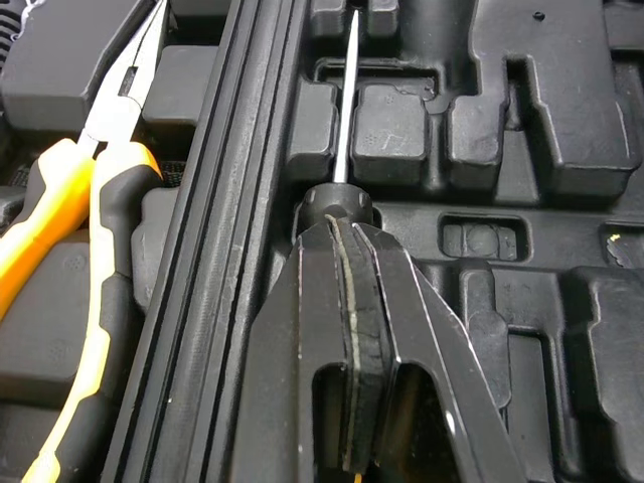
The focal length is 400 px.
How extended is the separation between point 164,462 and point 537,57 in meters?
0.145

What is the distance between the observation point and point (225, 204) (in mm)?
103

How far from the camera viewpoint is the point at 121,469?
0.257ft

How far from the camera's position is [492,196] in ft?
0.371

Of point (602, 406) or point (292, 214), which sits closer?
point (602, 406)

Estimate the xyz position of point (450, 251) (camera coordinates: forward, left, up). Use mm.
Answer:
(114, -37, -3)

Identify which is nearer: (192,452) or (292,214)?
(192,452)

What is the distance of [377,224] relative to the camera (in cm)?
11.5

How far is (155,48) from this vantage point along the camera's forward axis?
13.8 centimetres

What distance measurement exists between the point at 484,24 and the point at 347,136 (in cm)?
6.0

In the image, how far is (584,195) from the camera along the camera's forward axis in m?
0.108

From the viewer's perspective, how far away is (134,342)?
0.319ft

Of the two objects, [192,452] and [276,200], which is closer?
[192,452]

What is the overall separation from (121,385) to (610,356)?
112 millimetres

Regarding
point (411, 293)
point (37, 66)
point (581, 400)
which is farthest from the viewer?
point (37, 66)

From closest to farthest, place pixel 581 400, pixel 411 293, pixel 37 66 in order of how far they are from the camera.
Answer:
pixel 411 293
pixel 581 400
pixel 37 66

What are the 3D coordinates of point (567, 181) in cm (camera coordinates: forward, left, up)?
(10.6, -6.6, 1.6)

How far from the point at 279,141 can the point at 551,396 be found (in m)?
0.094

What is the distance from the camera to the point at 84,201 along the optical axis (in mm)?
117

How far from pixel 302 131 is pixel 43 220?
78 mm

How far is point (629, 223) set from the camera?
0.356 feet

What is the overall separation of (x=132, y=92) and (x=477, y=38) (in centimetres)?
11.3

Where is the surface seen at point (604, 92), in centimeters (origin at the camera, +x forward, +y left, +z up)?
(11.1, -8.0, 4.2)
